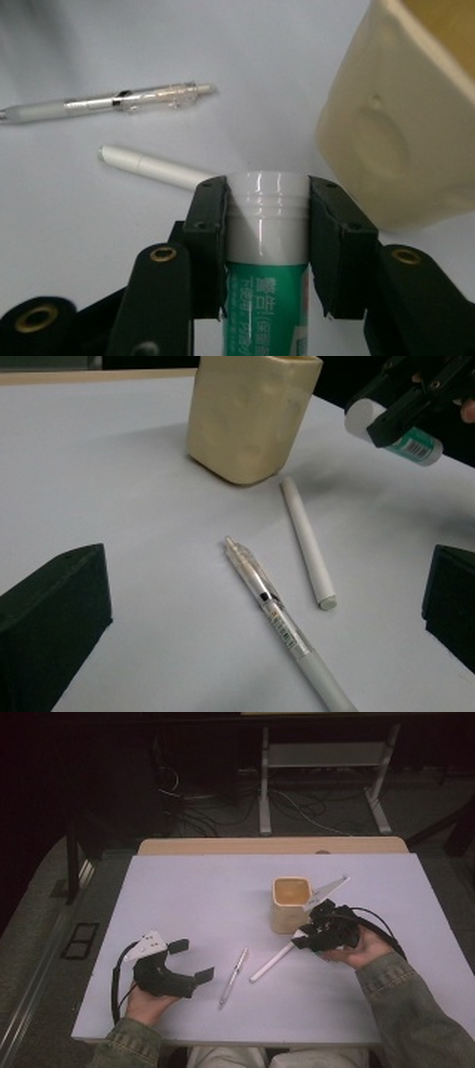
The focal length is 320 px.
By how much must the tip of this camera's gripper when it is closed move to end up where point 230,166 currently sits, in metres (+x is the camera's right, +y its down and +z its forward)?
(-0.011, -0.013, 0.085)

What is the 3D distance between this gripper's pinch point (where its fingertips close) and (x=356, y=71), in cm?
6.1

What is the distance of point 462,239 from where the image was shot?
0.179 metres

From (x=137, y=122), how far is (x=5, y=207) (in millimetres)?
96

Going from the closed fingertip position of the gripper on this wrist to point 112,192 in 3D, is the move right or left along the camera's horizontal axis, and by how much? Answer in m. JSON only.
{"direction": "left", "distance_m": 0.084}

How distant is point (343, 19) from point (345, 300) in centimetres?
22.6

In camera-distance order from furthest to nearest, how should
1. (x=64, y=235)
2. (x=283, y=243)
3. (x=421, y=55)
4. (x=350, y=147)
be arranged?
1. (x=64, y=235)
2. (x=350, y=147)
3. (x=421, y=55)
4. (x=283, y=243)

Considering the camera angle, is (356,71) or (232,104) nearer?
(356,71)

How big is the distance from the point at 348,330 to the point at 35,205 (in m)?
0.193

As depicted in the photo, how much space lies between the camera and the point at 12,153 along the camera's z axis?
207 mm

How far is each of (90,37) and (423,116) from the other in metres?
0.231

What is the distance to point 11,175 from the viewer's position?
20.1 centimetres

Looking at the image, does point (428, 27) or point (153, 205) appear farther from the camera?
point (153, 205)

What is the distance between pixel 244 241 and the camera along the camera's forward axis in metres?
0.073

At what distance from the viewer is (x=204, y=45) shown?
23.0cm

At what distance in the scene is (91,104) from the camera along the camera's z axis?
0.211 m

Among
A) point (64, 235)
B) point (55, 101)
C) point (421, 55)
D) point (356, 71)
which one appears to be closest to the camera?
point (421, 55)

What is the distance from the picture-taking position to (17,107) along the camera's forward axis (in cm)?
20.9

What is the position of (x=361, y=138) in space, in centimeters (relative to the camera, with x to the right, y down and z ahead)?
(5.4, -1.7, 14.1)

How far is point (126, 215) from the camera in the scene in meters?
0.190

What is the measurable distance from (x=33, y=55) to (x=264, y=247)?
0.248 meters

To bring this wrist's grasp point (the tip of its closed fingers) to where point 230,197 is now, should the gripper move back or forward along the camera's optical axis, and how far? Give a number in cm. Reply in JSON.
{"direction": "back", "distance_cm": 3.4}

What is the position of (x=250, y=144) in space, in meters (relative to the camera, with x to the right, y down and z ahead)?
(0.008, -0.021, 0.203)

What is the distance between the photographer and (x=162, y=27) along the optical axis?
0.237m

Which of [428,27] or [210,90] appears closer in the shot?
[428,27]

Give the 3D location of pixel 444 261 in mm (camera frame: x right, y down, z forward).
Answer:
(112, 46, 176)

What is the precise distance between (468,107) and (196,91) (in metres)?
0.159
